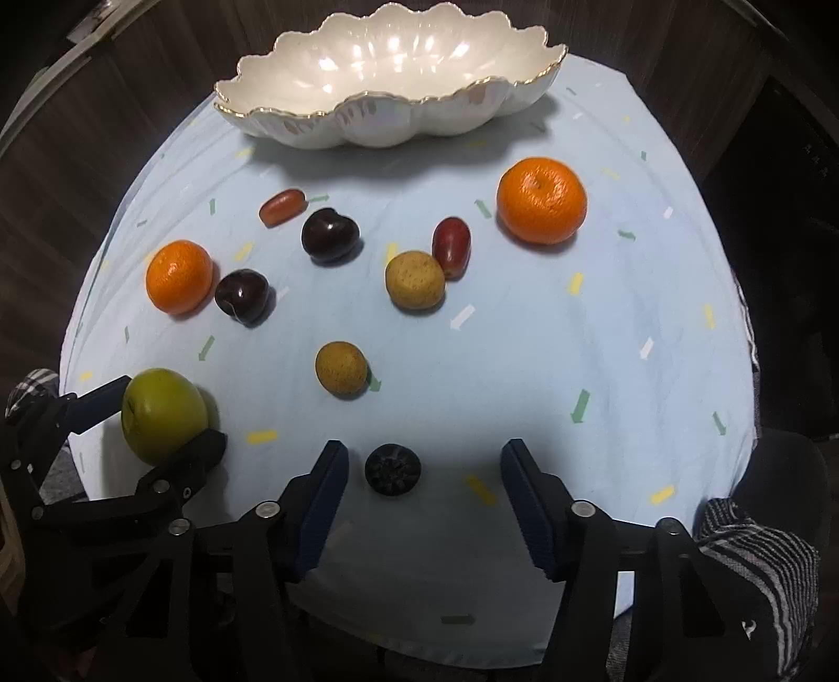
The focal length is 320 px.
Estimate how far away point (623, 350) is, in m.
0.138
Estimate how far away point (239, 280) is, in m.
0.139
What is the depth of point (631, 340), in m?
0.139
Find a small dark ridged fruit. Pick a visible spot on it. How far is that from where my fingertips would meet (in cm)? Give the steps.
Where the fingertips would meet: at (427, 450), depth ~ 12.9 cm
Small dark ridged fruit: at (392, 468), depth ~ 12.0 cm
Ahead = object depth - fingertip depth = 12.0 - 12.9 = -0.9 cm
Right of the fingertips ~ -1.3 cm
Down from the fingertips ~ 0.5 cm
Straight-line distance = sqrt(ahead**2 + right**2 + down**2) = sqrt((-0.9)**2 + (-1.3)**2 + 0.5**2) = 1.7 cm
